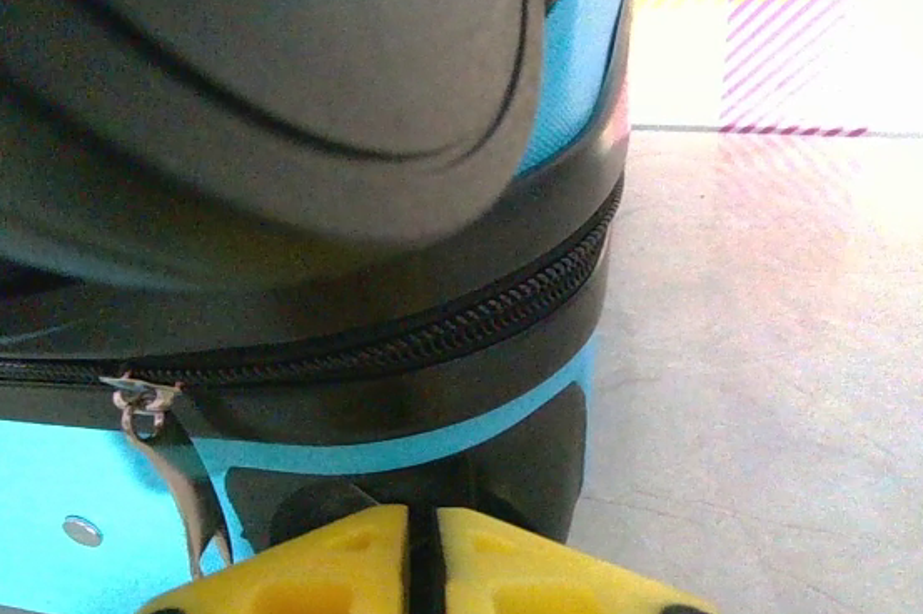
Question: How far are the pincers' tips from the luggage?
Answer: about 3.9 centimeters

